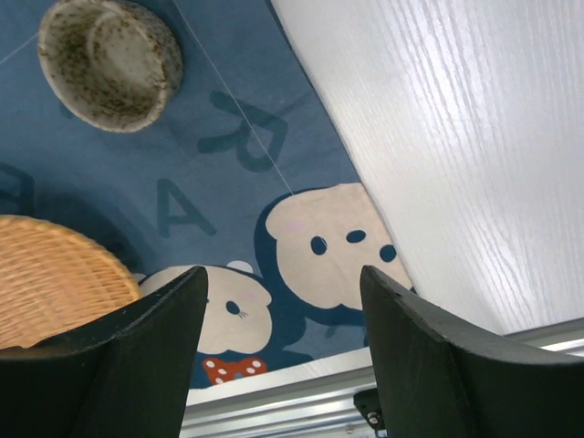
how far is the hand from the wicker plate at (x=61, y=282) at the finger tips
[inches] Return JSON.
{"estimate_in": 11.5}
